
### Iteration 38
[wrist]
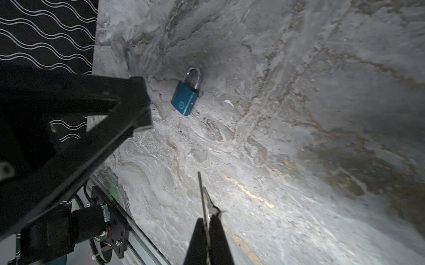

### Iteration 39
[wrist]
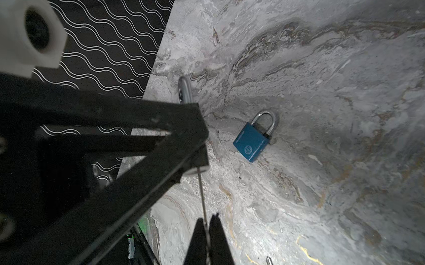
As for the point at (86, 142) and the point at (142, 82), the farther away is the point at (142, 82).
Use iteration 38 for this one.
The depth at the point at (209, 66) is 221 mm.
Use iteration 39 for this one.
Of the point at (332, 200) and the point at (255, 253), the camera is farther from the point at (255, 253).
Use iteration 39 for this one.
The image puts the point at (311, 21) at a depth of 207 mm.
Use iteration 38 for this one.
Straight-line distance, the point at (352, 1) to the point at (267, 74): 78 mm.
